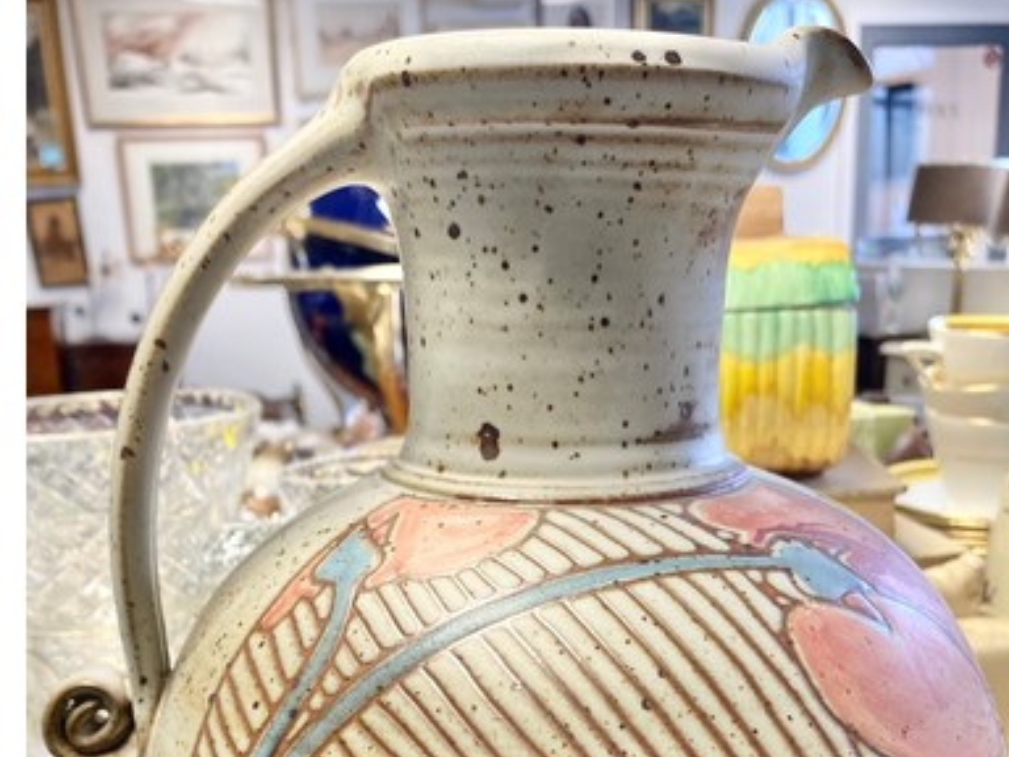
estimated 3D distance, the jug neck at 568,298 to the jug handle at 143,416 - 122 millimetres
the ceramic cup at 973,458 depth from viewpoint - 1102 millimetres
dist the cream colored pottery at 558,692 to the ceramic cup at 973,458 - 671 millimetres
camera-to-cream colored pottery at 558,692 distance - 482 millimetres
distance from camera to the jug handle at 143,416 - 551 millimetres
